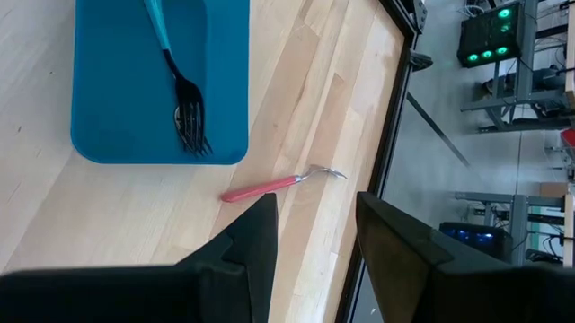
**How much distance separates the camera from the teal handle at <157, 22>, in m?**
0.258m

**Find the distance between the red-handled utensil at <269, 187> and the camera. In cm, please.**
33.5cm

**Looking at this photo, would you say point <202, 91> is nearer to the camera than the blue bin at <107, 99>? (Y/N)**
N

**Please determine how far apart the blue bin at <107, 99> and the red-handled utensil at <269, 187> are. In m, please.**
0.180m

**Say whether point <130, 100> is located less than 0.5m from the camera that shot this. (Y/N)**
Y

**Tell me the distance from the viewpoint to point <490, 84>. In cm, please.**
337.8cm

